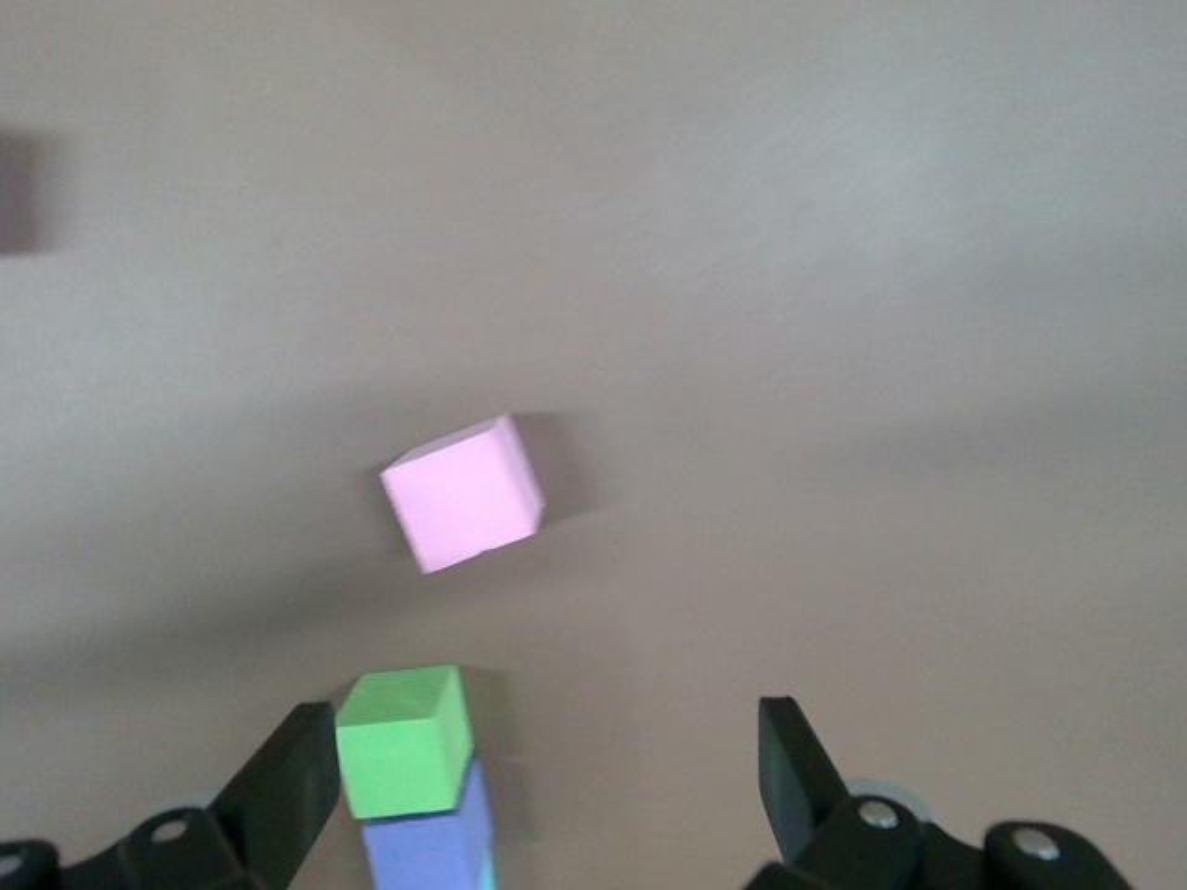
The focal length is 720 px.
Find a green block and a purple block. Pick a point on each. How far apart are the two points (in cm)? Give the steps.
Green block: at (405, 740), depth ≈ 40.1 cm
Purple block: at (438, 851), depth ≈ 41.6 cm
Offset across the image ≈ 7.4 cm
Depth offset = 41.6 − 40.1 = 1.5 cm
Total distance = √(offset across the image² + depth offset²) = √(7.4² + 1.5²) = 7.6 cm
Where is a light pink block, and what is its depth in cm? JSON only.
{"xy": [464, 492], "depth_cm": 37.1}
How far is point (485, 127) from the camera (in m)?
0.393
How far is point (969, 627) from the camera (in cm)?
45.0
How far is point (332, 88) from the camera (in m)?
0.390
